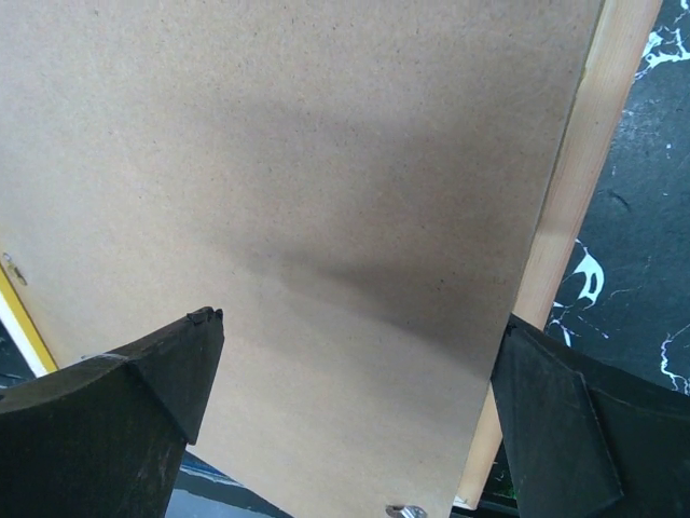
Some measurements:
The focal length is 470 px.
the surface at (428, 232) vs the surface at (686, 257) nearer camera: surface at (428, 232)
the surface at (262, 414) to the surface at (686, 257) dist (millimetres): 209
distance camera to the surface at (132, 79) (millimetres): 162
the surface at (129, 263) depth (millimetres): 230
